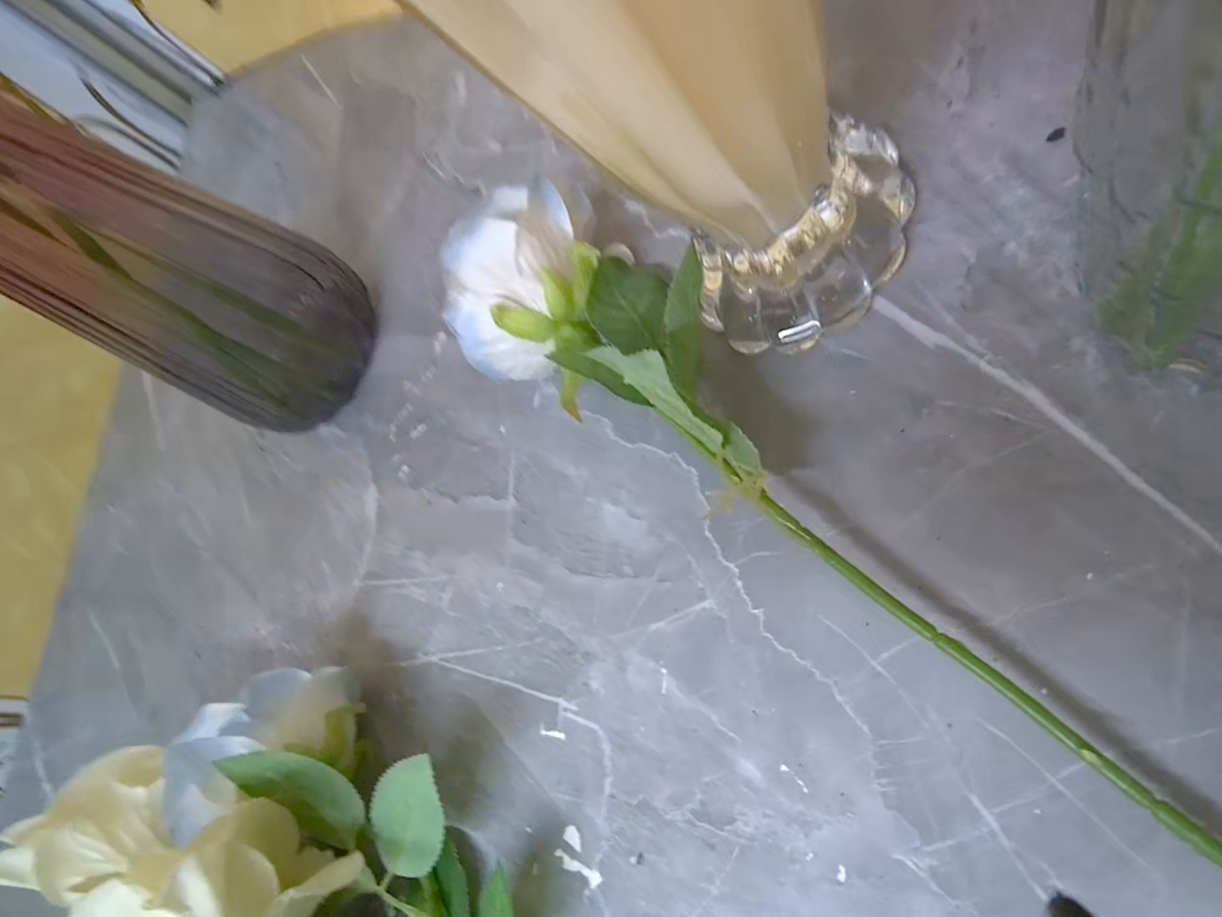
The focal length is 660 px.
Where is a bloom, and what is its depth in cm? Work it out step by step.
Location: (514, 243)
Edges: (441, 260), (550, 286)
Size in pixels = sqrt((550 - 441)**2 + (286 - 260)**2) = 112 px
Real size ~ 4.7 cm
Distance = focal length * real size / size in pixels = 660 * 4.7 / 112 = 27.7 cm
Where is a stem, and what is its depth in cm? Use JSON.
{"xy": [429, 887], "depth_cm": 27.7}
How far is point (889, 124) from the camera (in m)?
0.254
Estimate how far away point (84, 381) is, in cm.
55.1
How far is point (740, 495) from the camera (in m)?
0.252
